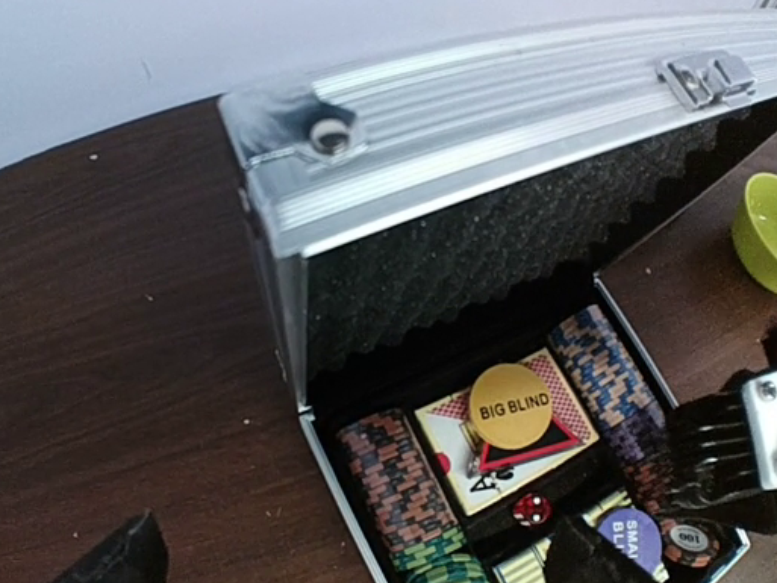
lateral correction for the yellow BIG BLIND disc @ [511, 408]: right
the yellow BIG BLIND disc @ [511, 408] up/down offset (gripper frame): down 7.8 centimeters
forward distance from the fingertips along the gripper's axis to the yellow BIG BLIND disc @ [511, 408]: 14.6 centimeters
